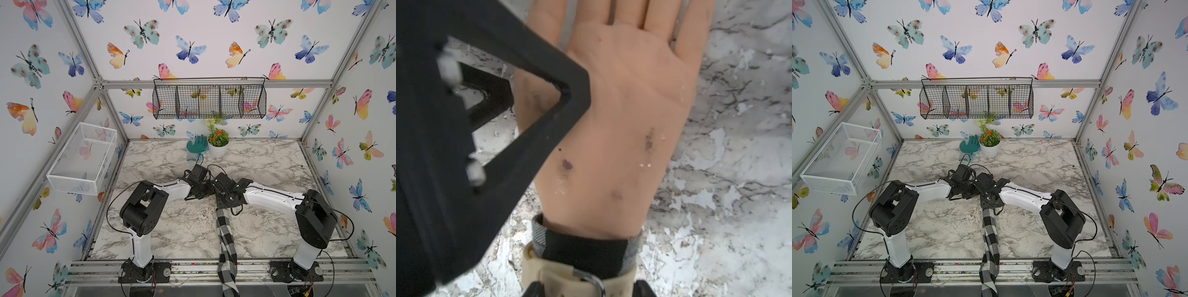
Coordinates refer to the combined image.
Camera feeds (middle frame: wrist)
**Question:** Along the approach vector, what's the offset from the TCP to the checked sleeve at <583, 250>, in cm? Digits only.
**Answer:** 1.2

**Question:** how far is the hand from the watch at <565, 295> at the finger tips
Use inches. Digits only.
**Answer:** 0.3

